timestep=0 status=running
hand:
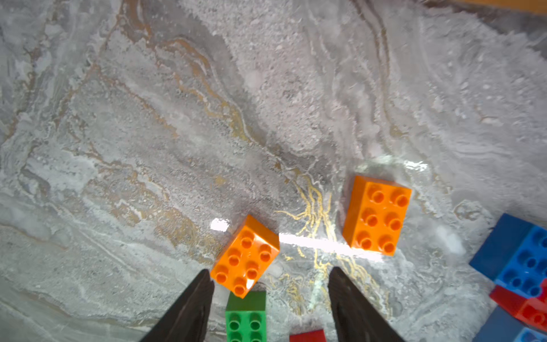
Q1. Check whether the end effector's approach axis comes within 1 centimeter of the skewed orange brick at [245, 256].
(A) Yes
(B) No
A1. (B)

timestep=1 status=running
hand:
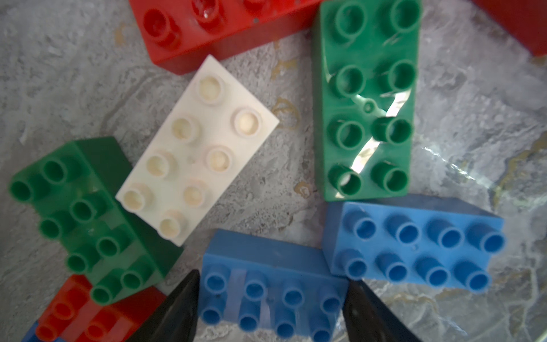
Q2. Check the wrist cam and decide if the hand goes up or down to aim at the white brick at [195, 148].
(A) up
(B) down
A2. (A)

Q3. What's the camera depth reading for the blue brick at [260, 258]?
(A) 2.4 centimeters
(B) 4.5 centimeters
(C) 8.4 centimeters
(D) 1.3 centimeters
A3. (C)

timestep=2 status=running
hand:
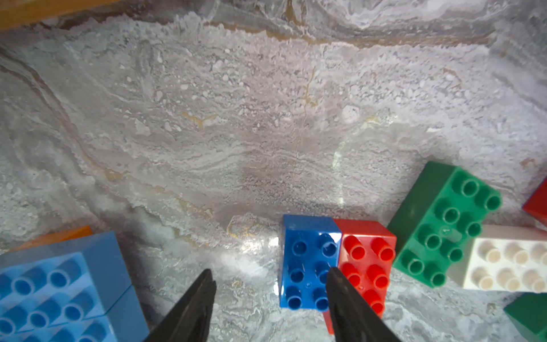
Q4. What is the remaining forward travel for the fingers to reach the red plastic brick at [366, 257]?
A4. 1.4 centimeters

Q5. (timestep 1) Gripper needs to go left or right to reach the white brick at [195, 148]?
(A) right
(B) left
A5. (B)

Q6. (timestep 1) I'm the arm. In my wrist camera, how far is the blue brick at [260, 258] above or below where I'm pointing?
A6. Up 1.7 centimeters

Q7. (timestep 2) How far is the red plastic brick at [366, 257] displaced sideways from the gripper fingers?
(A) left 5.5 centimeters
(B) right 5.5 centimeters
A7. (B)

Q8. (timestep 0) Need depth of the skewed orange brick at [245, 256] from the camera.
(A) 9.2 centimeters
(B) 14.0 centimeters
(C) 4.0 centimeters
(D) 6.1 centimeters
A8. (B)

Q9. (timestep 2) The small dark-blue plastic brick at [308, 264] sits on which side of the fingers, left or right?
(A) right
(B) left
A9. (A)

